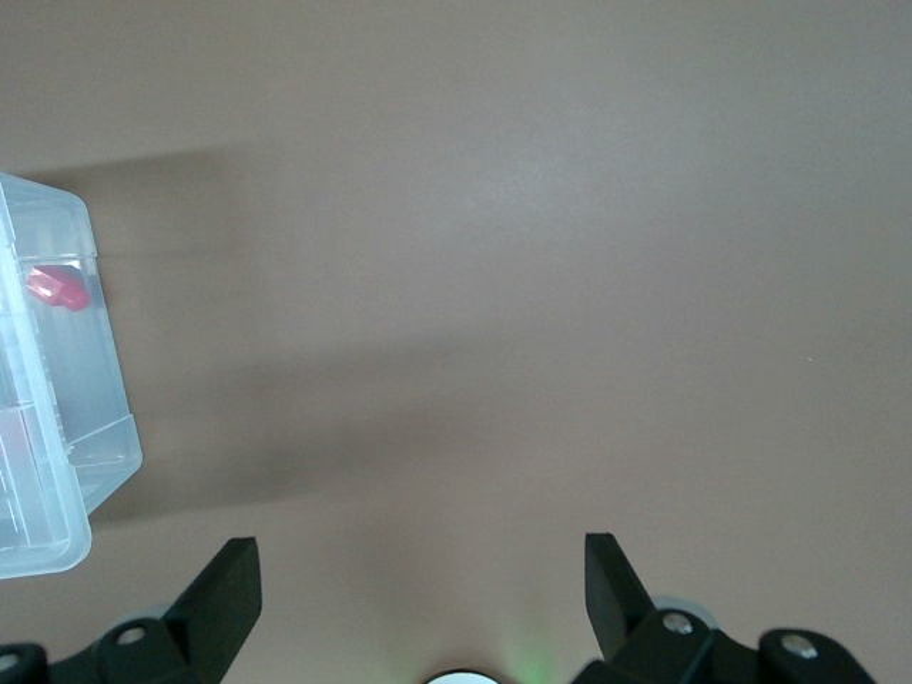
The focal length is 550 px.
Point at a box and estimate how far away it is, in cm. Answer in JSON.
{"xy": [54, 466], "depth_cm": 49.5}
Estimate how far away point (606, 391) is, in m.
0.654
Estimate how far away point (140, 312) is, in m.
0.638
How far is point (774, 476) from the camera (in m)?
0.670
